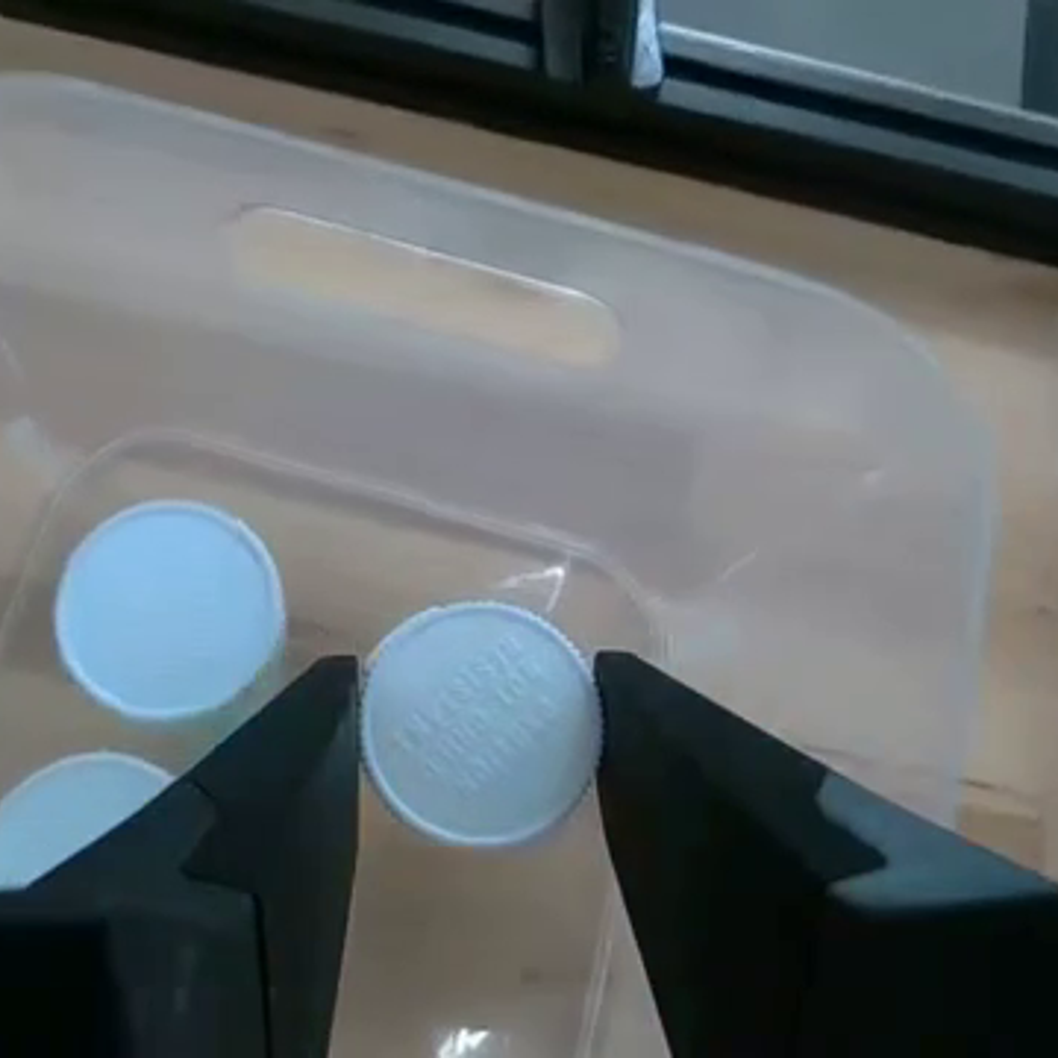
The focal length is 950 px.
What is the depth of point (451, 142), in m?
0.215
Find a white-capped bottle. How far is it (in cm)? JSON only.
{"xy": [474, 721], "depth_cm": 9.9}
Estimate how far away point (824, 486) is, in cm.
19.9
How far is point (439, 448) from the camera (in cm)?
19.3
